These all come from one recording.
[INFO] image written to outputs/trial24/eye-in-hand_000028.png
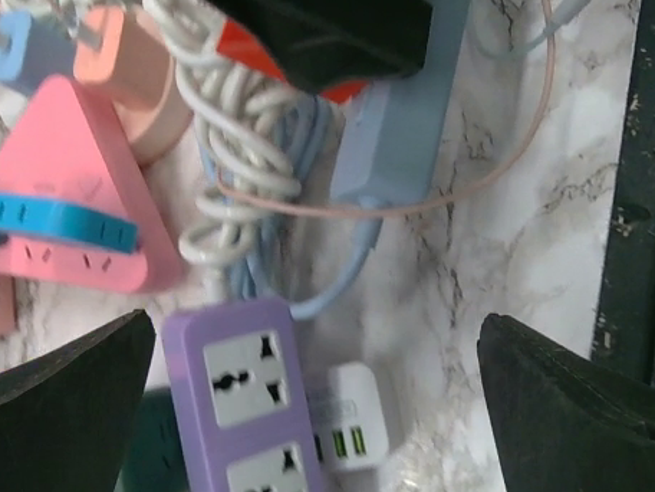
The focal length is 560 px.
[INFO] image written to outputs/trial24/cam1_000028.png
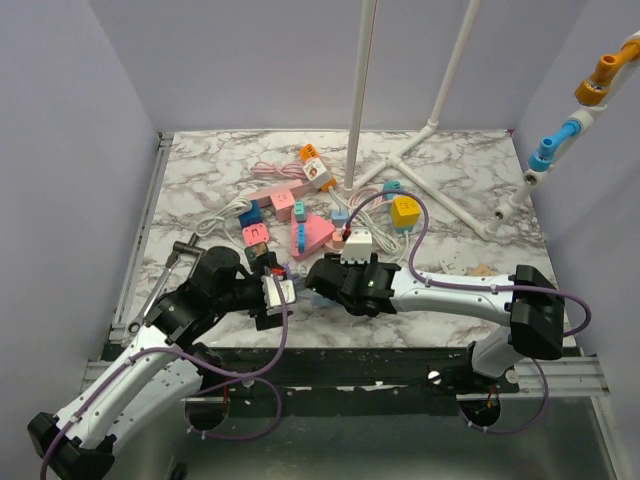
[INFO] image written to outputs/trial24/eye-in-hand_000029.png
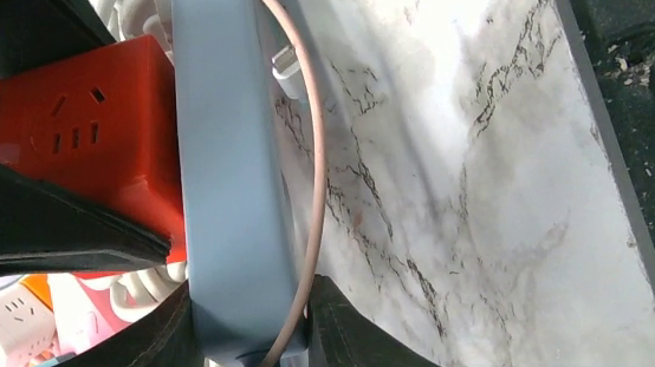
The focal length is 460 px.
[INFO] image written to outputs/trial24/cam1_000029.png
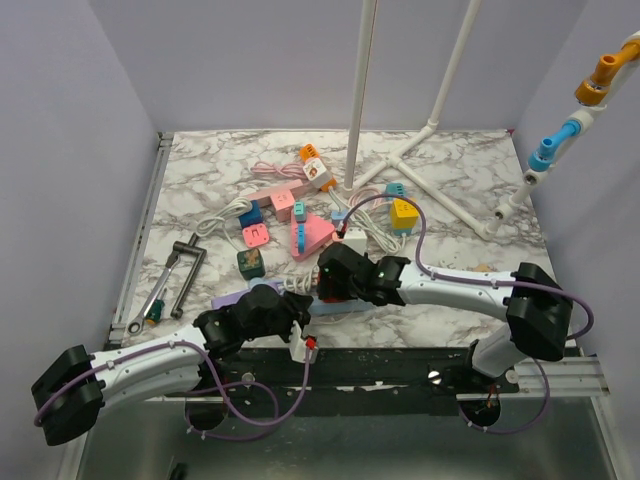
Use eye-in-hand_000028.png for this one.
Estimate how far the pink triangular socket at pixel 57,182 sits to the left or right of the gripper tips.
15.2 cm to the left
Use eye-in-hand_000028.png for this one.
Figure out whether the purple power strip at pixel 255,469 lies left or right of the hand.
Left
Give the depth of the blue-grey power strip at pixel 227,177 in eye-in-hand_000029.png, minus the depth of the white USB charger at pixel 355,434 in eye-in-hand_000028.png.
-13.9 cm
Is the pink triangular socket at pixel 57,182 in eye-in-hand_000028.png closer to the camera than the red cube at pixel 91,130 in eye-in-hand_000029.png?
Nope
